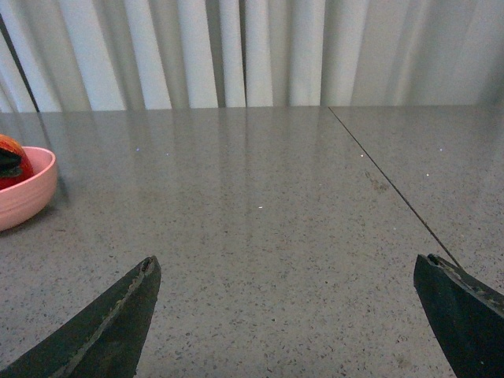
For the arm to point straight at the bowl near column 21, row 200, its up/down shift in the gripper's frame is 0.087 metres down.
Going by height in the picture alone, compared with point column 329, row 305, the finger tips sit higher.
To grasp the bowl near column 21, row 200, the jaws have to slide left.
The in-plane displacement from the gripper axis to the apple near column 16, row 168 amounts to 0.257 metres to the left and 0.072 metres down.
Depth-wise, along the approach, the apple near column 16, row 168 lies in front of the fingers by 0.218 metres.
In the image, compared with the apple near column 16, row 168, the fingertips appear lower.
